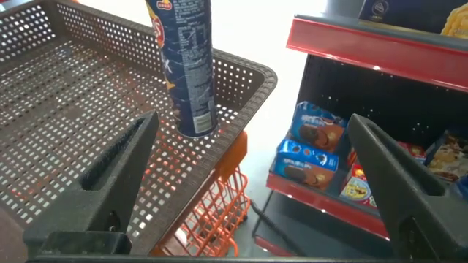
Would a gripper entering from the left border of the photo reach the red shelf-edge strip sooner than one entering from the right border? Return JSON.
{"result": "no"}

Suppose you trimmed away the left half of the picture. Would most of the cracker box at (306, 164) remain? Return JSON.
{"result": "yes"}

